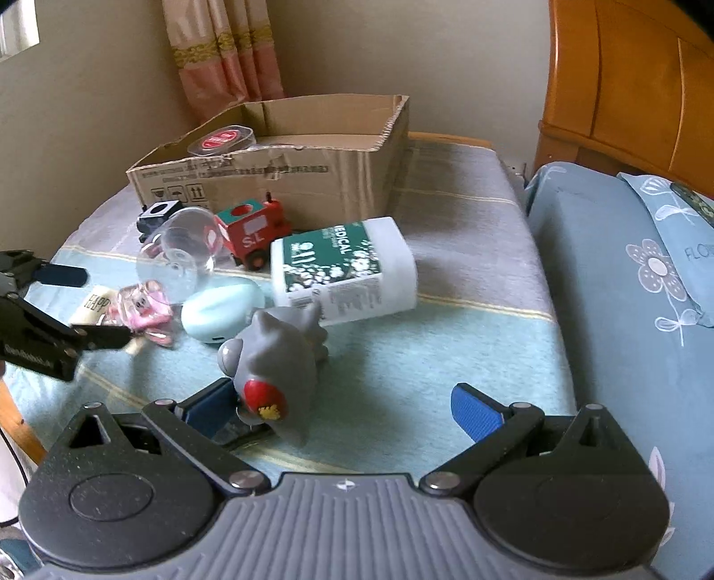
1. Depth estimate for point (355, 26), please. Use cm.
Approximately 68.4cm.
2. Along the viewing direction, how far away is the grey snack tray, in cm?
I don't see any grey snack tray in this image.
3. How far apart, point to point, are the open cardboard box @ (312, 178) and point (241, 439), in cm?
About 18.7cm, straight-line.
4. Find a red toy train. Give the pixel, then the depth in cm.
(251, 232), 23.3cm
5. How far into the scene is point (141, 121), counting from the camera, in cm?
I'd say 58.6cm.
